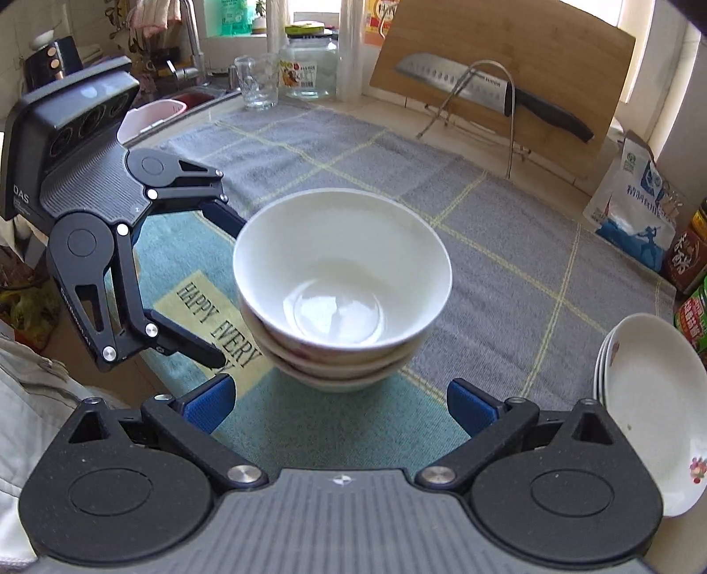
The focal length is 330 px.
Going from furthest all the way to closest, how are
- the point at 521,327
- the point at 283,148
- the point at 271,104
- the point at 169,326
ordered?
the point at 271,104, the point at 283,148, the point at 521,327, the point at 169,326

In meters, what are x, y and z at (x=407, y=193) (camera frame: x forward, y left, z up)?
(0.339, -0.071, 0.119)

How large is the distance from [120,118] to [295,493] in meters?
0.23

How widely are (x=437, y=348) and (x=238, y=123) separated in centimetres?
45.4

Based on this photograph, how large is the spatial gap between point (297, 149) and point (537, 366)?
0.36 m

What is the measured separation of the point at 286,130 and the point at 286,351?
0.40 meters

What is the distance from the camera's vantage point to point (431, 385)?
214mm

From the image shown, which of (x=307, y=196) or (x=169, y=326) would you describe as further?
(x=307, y=196)

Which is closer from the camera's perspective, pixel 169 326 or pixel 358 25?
pixel 169 326

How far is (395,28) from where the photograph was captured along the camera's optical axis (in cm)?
37.0

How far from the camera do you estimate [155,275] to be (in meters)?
0.26

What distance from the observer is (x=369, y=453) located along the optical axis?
0.610ft

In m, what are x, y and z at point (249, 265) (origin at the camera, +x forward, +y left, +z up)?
(0.162, 0.046, 0.019)

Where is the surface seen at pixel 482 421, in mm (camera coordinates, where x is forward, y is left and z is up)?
(99, -48, -40)

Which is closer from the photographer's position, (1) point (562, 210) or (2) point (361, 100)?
(1) point (562, 210)

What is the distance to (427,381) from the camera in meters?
0.22

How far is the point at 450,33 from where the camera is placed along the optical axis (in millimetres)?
331

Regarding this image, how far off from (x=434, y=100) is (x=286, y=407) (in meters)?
0.44

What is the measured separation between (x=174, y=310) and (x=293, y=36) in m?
0.52

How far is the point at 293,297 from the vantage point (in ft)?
0.62

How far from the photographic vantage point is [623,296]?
26.9 centimetres

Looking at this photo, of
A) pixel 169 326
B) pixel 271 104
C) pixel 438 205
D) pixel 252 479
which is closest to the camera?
pixel 252 479

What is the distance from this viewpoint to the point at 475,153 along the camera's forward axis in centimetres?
41.7
